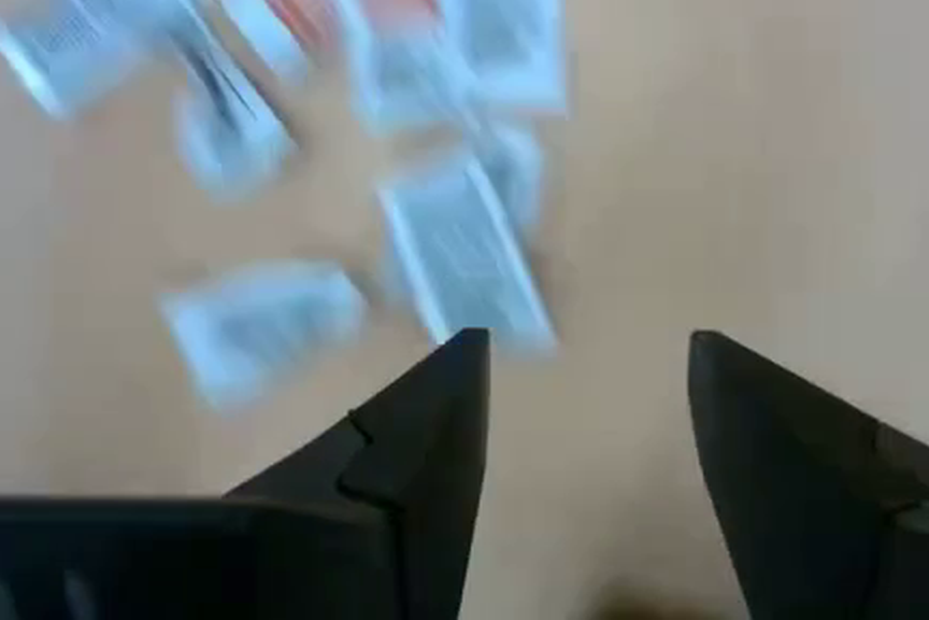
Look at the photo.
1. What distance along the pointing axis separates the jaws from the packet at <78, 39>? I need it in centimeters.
11.9 cm
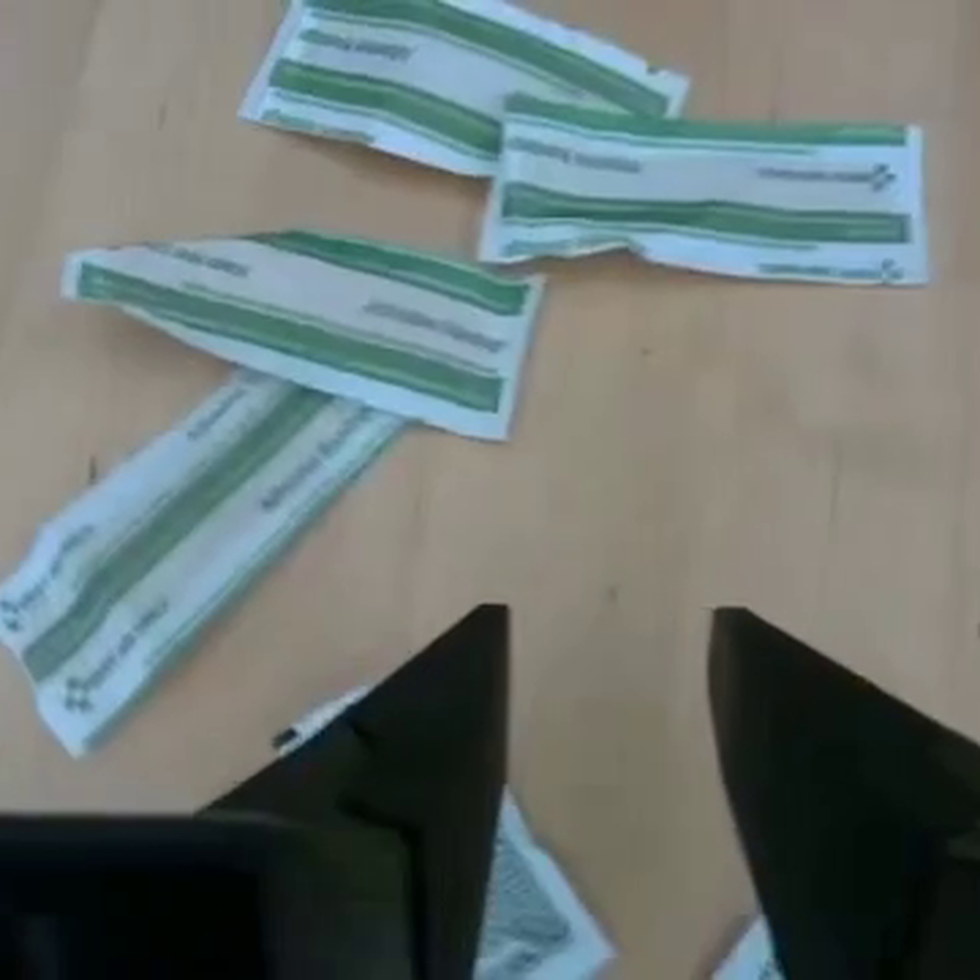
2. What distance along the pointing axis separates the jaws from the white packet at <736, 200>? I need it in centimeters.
8.8 cm
